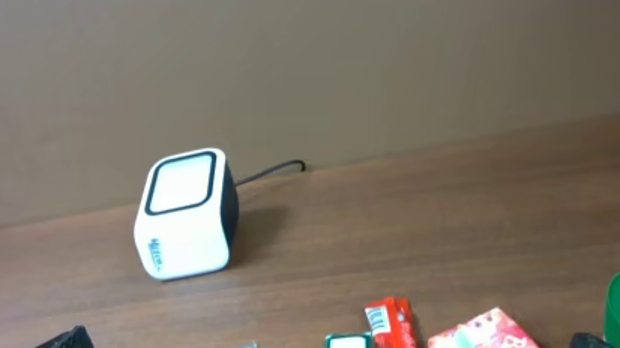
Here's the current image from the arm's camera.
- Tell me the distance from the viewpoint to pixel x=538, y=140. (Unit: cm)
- roughly 56.2 cm
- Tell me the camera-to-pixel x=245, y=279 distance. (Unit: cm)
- roughly 46.0 cm
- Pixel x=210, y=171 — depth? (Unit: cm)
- roughly 51.3 cm
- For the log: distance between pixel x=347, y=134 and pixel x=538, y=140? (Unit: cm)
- roughly 23.0 cm
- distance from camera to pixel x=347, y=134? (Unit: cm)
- roughly 62.8 cm
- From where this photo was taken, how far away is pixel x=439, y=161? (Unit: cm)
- roughly 57.8 cm
